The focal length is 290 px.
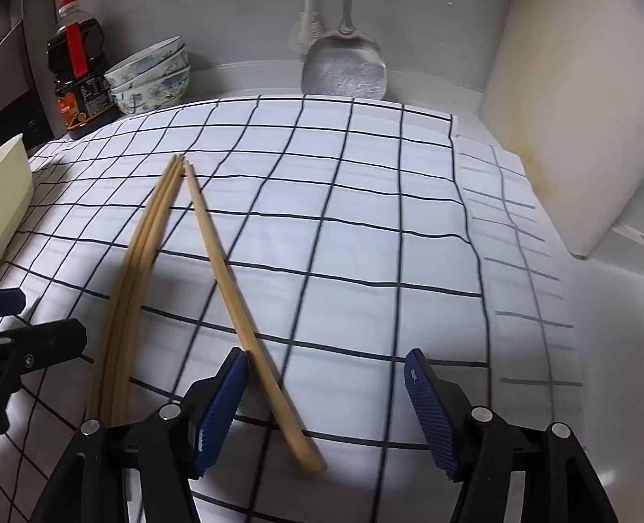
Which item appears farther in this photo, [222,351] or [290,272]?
[290,272]

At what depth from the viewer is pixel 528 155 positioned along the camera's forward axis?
0.748 feet

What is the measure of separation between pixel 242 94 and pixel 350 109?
193mm

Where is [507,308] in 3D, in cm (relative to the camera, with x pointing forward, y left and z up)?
(13.9, -10.4, -2.4)

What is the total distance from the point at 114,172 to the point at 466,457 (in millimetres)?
330

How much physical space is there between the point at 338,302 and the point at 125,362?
0.112m

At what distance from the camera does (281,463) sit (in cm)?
9.3

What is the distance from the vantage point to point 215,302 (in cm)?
14.1

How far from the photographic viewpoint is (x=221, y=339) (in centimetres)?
12.8

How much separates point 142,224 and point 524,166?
340 millimetres

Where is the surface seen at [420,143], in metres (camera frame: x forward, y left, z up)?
(0.232, -0.086, 0.105)

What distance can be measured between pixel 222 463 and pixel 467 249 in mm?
168

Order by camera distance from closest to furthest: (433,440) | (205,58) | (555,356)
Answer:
(433,440) < (555,356) < (205,58)

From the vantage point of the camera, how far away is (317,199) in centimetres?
18.9

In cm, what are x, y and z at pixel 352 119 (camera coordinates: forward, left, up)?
(24.7, -2.7, 13.2)

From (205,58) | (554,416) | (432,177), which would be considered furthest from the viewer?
(205,58)

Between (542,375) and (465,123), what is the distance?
32.7cm

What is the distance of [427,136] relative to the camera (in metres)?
0.236

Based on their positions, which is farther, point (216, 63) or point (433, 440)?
point (216, 63)

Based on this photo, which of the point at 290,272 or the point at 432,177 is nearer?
the point at 290,272

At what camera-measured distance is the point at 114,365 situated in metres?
0.111

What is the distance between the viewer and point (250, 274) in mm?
152

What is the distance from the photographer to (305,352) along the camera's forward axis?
0.409 ft
